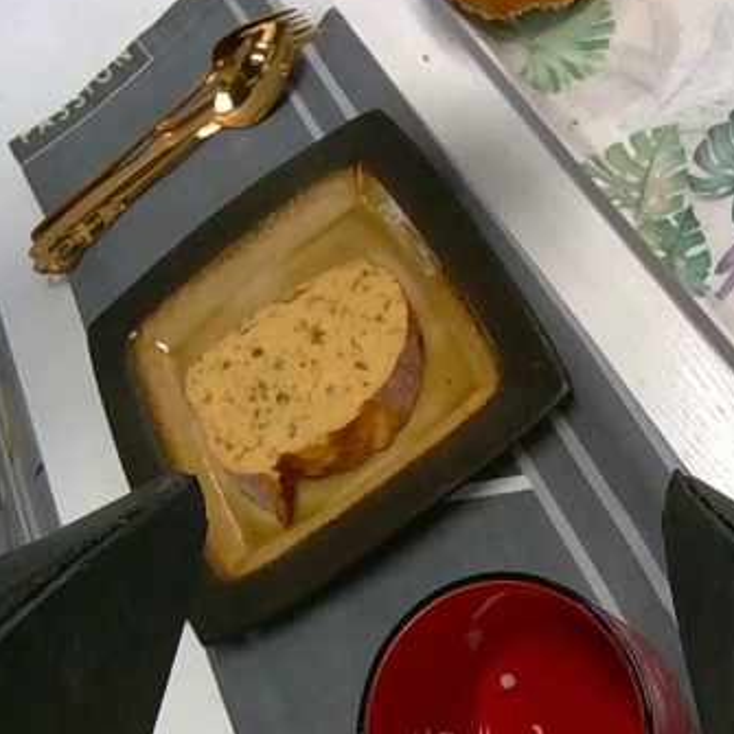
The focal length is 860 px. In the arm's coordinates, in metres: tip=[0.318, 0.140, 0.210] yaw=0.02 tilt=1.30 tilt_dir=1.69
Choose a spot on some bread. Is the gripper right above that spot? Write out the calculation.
Bread: at (310, 386)
Spot straight below the gripper: (579, 597)
Error right in the picture: about -0.128 m
Error up in the picture: about 0.107 m
Picture right, in the arm's axes = (cos(yaw), sin(yaw)) = (cos(0.02), sin(0.02)) = (1.000, 0.020)
Picture up, in the arm's axes = (-sin(yaw), cos(yaw)) = (-0.020, 1.000)
Move = error right * picture right + error up * picture up = -0.128 * (1.000, 0.020) + 0.107 * (-0.020, 1.000) = (-0.130, 0.104) m
New position = tip + move = (0.318, 0.140) + (-0.130, 0.104) = (0.188, 0.244) m
Distance to move = sqrt((-0.130)^2 + 0.104^2) = 0.166 m
Lined up (within 0.02 m)? 0.166 >= 0.02, so no
